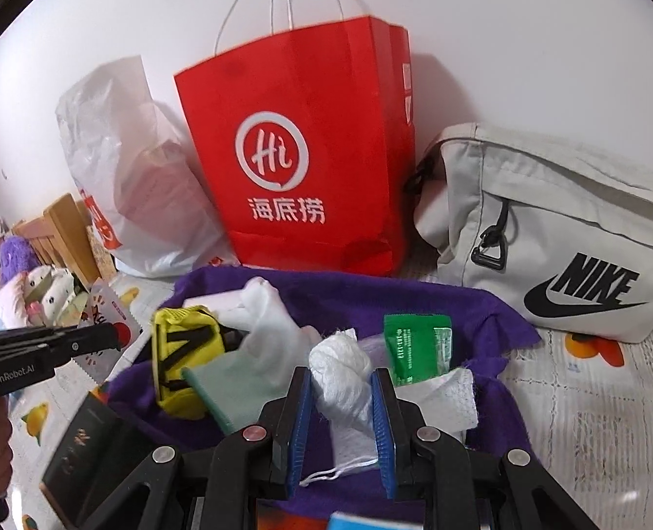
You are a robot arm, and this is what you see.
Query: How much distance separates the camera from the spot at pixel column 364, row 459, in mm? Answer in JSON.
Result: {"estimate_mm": 166}
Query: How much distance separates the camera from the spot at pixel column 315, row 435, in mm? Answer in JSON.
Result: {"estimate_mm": 203}
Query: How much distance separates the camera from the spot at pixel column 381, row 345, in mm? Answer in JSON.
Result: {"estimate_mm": 224}
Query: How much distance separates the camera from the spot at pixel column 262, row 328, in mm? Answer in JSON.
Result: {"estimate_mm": 236}
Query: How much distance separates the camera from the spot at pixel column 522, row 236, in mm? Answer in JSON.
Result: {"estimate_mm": 217}
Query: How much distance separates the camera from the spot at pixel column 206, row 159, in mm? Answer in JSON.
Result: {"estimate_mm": 322}
